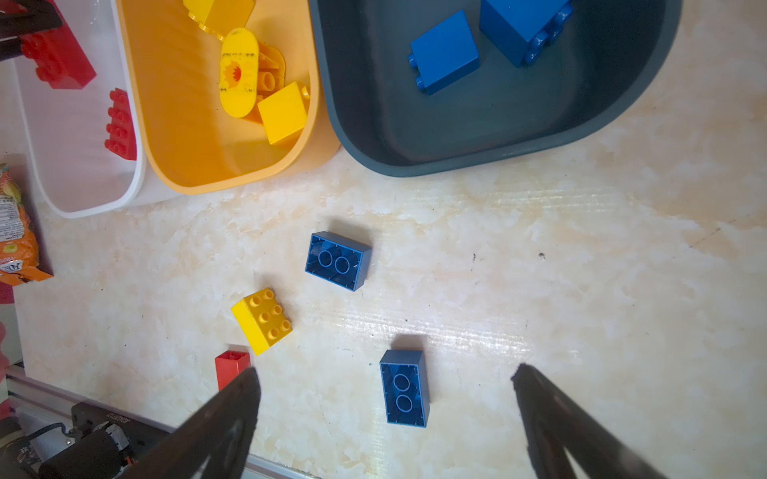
From the camera's view, which side of the yellow brick at (x=265, y=325), left or right, is nearer to the gripper?

right

A horizontal scan of the image sees the blue lego at (x=443, y=57) before the yellow brick at (x=265, y=325). At which edge, left or right, does the scan finish?

left

